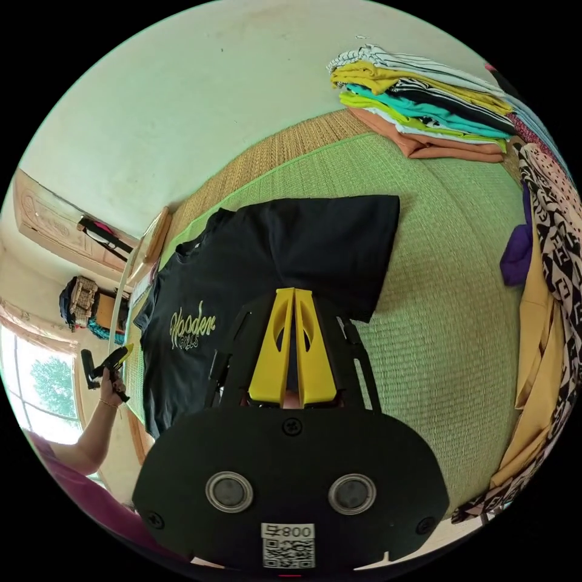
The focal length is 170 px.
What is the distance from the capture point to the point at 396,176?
9.39 inches

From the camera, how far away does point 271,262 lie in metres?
0.315

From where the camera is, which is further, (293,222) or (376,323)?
(293,222)

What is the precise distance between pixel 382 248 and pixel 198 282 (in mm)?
444

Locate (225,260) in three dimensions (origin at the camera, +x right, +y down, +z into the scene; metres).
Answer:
(-0.167, -0.084, 0.386)

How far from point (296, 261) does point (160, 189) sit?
994 millimetres

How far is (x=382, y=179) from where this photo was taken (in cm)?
25.3

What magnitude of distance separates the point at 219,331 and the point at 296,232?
0.838ft

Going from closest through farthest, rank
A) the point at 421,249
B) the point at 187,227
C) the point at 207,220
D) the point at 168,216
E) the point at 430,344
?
the point at 430,344 < the point at 421,249 < the point at 207,220 < the point at 187,227 < the point at 168,216

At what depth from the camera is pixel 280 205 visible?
0.348 metres

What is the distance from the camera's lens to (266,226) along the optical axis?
350 millimetres

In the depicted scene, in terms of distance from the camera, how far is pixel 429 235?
0.631 feet

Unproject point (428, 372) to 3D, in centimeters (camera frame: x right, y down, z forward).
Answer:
(16.4, 9.4, 15.4)

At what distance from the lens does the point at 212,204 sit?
548 millimetres

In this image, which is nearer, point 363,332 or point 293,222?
point 363,332

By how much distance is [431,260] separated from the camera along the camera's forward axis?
185 millimetres

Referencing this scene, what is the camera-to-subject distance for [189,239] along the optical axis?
54.8 cm

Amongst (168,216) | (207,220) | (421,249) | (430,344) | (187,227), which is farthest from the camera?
(168,216)

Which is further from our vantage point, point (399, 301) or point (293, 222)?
point (293, 222)

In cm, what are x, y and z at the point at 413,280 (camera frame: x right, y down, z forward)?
(16.0, -2.0, 19.3)

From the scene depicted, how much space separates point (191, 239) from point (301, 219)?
447 mm

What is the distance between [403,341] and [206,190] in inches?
35.21

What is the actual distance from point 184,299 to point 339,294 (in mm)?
438
